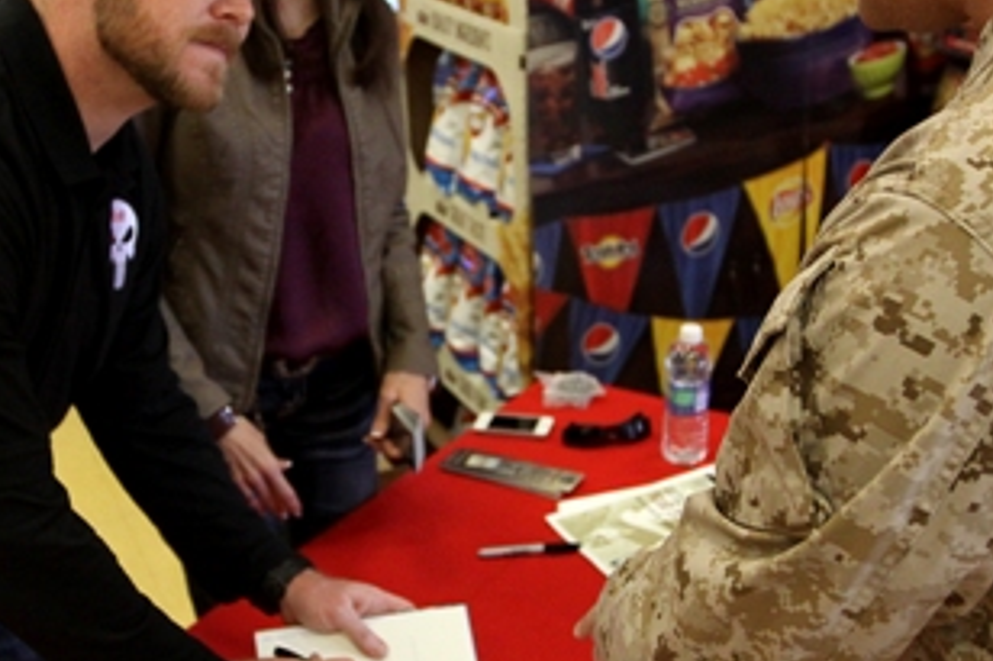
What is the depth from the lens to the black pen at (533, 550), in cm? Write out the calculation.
Edge pixels: (475, 553), (578, 546)
Actual size parallel to the image plane ~ 13.7 cm
Apparent size = sqrt((578 - 475)**2 + (553 - 546)**2) = 103 px
Focal length ~ 1440 px
Distance from the camera = focal length * actual size / apparent size = 1440 * 13.7 / 103 = 191.5 cm
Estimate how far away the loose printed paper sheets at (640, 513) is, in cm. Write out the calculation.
Edge pixels: (546, 523), (711, 482)
Actual size parallel to the image plane ~ 23.6 cm
Apparent size = sqrt((711 - 546)**2 + (523 - 482)**2) = 170 px
Distance from the camera = focal length * actual size / apparent size = 1440 * 23.6 / 170 = 199.9 cm
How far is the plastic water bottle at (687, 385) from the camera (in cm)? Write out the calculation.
Edge pixels: (690, 322), (682, 466)
Actual size parallel to the image plane ~ 21.9 cm
Apparent size = sqrt((690 - 682)**2 + (466 - 322)**2) = 144 px
Distance from the camera = focal length * actual size / apparent size = 1440 * 21.9 / 144 = 219.0 cm
